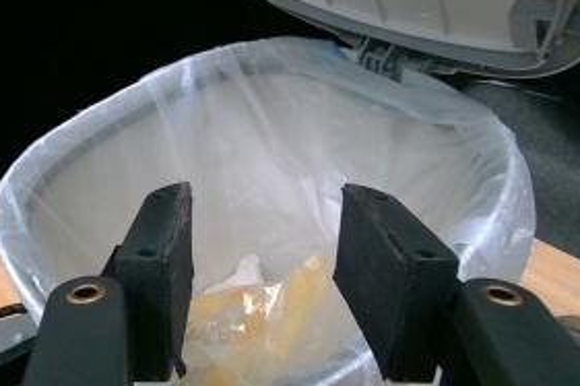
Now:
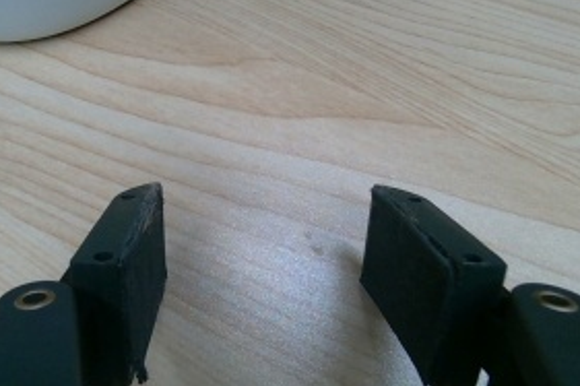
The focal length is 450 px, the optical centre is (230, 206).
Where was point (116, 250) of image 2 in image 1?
on the gripper
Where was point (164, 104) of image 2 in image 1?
out of view
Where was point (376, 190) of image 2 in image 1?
on the gripper
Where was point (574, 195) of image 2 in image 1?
out of view
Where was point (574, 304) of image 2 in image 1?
on the gripper
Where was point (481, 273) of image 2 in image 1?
on the gripper
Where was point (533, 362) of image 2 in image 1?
on the gripper
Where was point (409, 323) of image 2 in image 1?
on the gripper
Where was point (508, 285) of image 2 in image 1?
on the gripper
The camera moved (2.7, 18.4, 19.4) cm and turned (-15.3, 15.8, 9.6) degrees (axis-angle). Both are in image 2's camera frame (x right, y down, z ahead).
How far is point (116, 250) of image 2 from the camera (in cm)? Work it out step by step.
Match in image 1: it moves with the camera, so can't triangulate
Estimated depth ≈ 7.0 cm
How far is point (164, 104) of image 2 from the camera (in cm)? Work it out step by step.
Match in image 1: out of view, so can't triangulate
Estimated depth ≈ 13.4 cm
